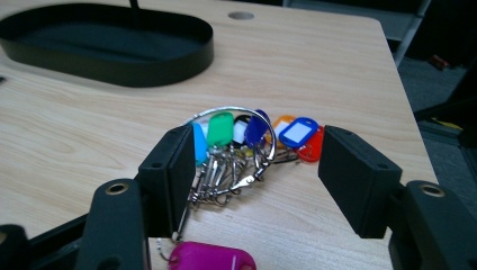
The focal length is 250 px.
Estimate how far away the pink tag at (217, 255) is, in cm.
13.6
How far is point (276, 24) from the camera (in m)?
0.423
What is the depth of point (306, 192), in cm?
17.3
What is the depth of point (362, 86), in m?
0.282
